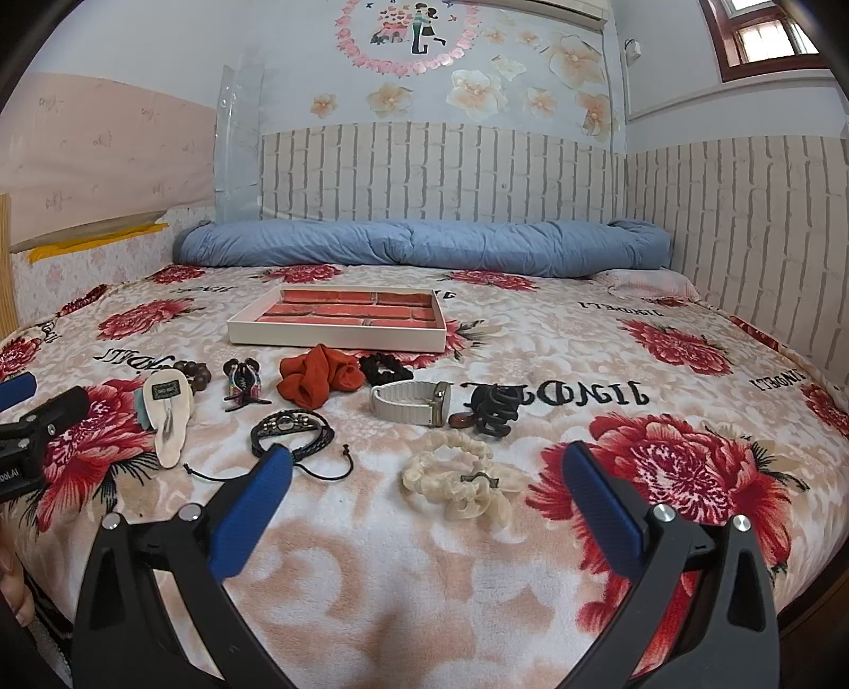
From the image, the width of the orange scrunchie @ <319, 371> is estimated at 5.0 cm.
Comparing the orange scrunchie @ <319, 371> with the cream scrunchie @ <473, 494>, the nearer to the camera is the cream scrunchie.
